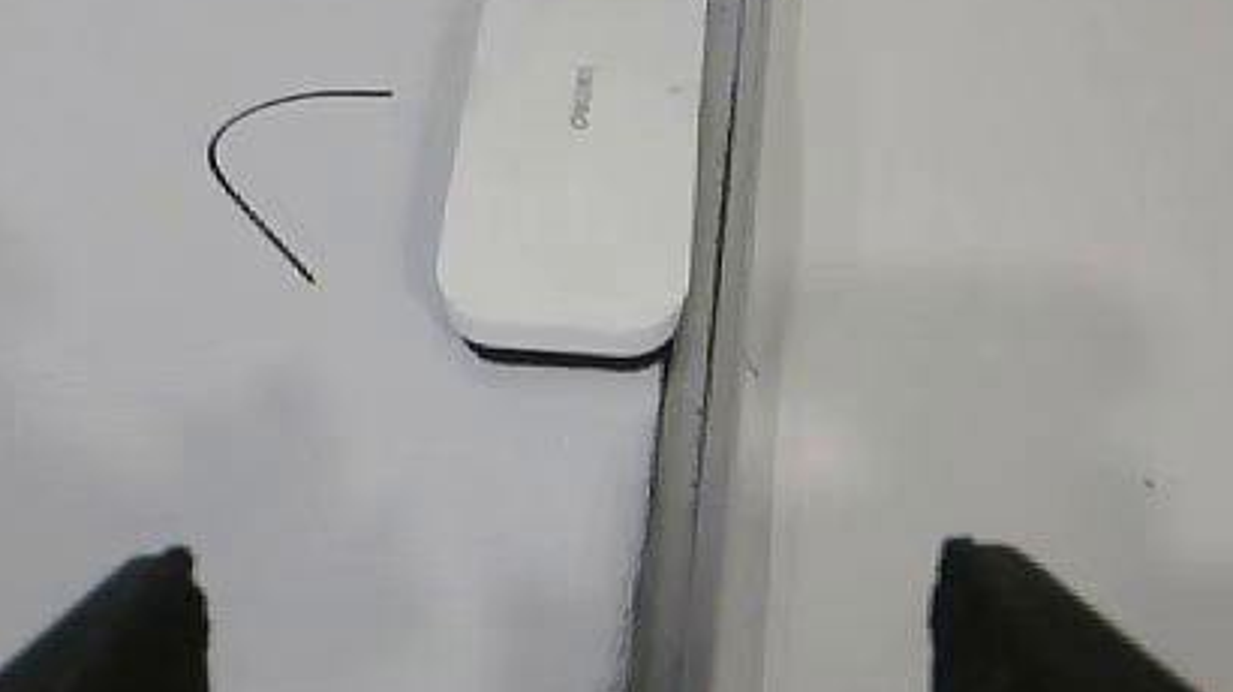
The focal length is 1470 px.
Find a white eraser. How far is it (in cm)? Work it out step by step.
Location: (572, 185)
Edges: (456, 154), (696, 170)
Span in the image = sqrt((696 - 456)^2 + (170 - 154)^2) = 241 px
Actual span ≈ 6.1 cm
Depth = focal length * actual span / span in the image = 1470 * 6.1 / 241 = 37.2 cm
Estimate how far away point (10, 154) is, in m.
0.409
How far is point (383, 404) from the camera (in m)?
0.359
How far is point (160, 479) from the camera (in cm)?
34.7
